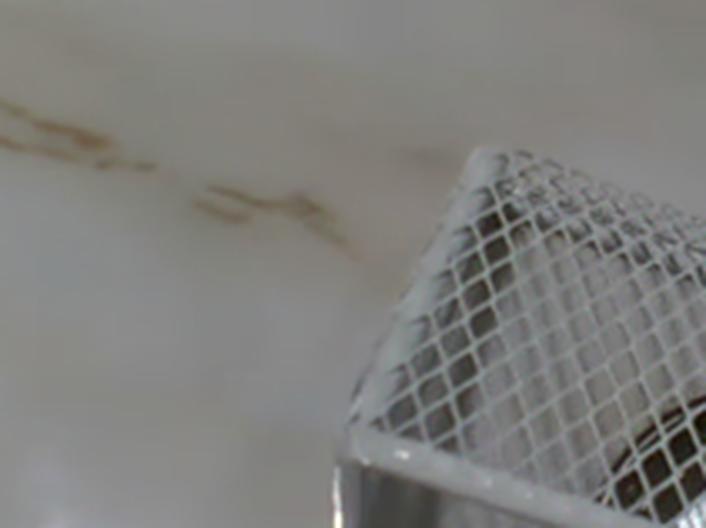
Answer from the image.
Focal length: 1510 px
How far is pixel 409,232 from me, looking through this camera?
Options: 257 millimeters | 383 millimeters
257 millimeters
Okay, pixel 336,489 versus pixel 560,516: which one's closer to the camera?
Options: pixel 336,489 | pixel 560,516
pixel 560,516
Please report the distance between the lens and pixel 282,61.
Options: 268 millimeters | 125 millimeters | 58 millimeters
268 millimeters
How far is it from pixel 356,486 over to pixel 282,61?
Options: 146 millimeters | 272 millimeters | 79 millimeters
79 millimeters
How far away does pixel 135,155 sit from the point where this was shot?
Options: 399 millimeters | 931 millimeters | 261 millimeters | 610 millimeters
261 millimeters
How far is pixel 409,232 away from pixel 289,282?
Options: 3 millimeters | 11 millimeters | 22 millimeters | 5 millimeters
22 millimeters
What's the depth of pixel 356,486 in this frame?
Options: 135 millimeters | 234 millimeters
234 millimeters
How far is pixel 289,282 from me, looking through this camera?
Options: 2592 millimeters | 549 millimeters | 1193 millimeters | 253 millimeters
253 millimeters
